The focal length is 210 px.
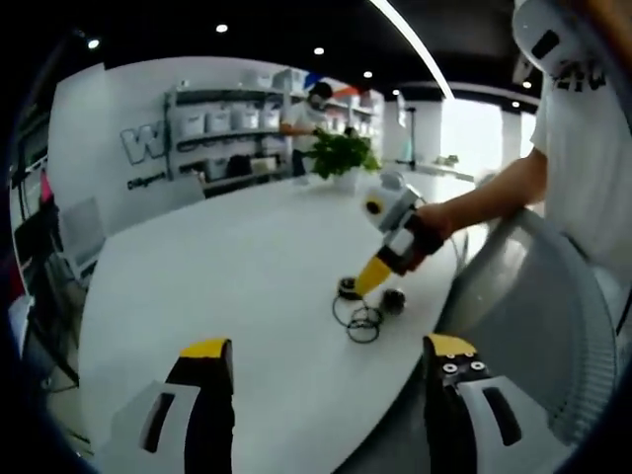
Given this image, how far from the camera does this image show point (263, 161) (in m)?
2.542

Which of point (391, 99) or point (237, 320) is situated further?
point (391, 99)

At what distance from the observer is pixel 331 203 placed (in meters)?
0.826

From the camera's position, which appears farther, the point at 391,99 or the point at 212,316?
the point at 391,99

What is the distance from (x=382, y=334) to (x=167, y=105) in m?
2.889

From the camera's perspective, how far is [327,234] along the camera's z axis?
56.2cm

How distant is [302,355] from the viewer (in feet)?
0.762

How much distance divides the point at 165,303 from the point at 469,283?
0.565 metres

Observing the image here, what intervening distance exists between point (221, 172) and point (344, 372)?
2.490 m

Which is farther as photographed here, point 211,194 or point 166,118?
point 211,194

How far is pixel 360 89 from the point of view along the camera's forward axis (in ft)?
12.120

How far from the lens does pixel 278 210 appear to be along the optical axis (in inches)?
30.17

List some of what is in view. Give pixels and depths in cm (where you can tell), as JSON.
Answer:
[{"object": "rings", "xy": [362, 322]}, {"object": "plant", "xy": [341, 152], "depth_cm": 90.5}, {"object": "wheel", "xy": [394, 301], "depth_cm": 29.0}]

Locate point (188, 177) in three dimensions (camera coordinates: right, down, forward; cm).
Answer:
(-86.8, -42.1, 110.0)

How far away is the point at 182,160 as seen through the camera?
79.77 inches

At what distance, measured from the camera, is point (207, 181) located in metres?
2.101

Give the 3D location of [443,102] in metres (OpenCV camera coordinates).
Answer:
(2.963, -3.460, 3.675)

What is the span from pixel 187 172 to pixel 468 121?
566.2 centimetres
